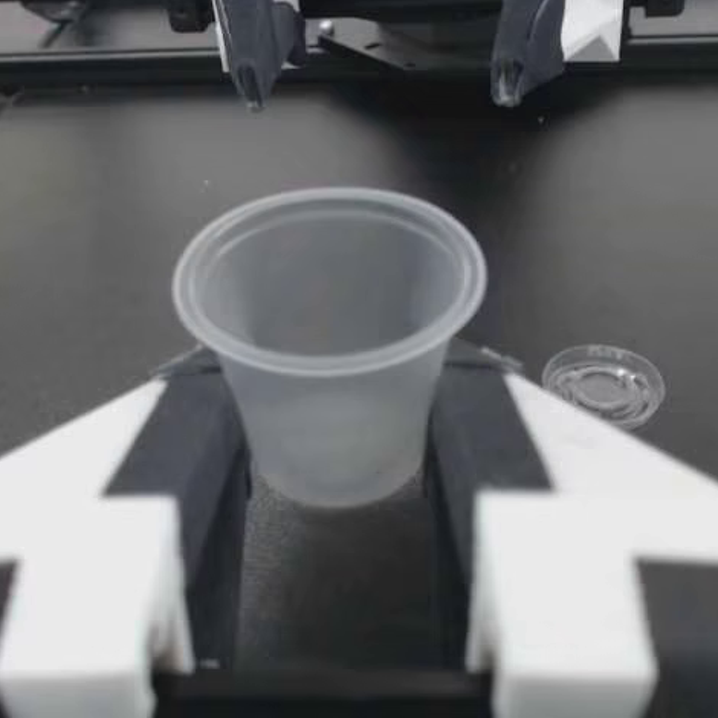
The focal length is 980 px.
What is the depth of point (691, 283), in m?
0.408
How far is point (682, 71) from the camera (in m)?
0.570
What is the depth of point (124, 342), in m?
0.406
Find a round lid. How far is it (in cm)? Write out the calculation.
Position in the image: (602, 385)
Edges: (556, 354), (658, 405)
Size in pixels = √((658 − 556)² + (405 − 354)²) = 114 px
True size ≈ 4.3 cm
Distance from the camera = focal length × true size ÷ size in pixels = 980 × 4.3 ÷ 114 = 37.0 cm
